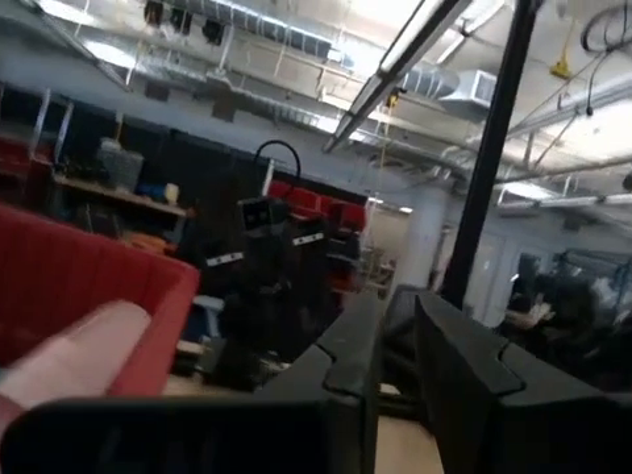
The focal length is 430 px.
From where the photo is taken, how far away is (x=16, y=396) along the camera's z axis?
1.323 feet

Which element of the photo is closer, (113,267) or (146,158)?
(113,267)

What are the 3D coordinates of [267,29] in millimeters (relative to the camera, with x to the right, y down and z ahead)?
(-410, -1809, 3781)

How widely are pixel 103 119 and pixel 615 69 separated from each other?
4.72m

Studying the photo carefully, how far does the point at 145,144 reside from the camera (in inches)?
182.93

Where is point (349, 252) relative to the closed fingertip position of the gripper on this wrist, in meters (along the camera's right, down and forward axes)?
(0.318, 0.130, 4.088)

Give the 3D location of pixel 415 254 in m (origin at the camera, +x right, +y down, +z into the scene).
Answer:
(1.277, 0.228, 5.361)

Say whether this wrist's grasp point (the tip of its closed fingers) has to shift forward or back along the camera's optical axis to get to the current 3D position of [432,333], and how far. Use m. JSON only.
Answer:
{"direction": "back", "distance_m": 0.022}

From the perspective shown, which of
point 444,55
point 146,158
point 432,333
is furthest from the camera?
point 146,158

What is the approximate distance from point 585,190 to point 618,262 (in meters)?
1.05

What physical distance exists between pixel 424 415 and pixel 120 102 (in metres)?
4.93

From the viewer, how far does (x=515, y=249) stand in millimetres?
5299

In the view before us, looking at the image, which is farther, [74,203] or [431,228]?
[431,228]

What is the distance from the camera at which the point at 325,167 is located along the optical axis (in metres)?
5.29

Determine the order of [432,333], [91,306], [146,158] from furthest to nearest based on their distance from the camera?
[146,158]
[91,306]
[432,333]

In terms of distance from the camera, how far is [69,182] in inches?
164.34

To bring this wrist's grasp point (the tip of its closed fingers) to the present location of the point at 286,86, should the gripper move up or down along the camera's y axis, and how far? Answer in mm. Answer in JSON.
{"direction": "up", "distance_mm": 1592}

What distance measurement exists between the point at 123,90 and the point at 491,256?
4.75 m

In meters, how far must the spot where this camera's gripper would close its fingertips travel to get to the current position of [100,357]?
0.45

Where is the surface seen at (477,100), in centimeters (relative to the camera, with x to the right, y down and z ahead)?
(139.2, -117.7, 355.7)

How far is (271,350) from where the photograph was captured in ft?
2.62

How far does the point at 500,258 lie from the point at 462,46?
285.8cm

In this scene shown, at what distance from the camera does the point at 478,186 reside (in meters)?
0.80

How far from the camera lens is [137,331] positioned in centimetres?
54.4

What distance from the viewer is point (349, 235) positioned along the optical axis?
433.6 cm

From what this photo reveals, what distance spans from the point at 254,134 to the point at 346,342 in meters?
5.18

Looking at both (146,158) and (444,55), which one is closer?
(444,55)
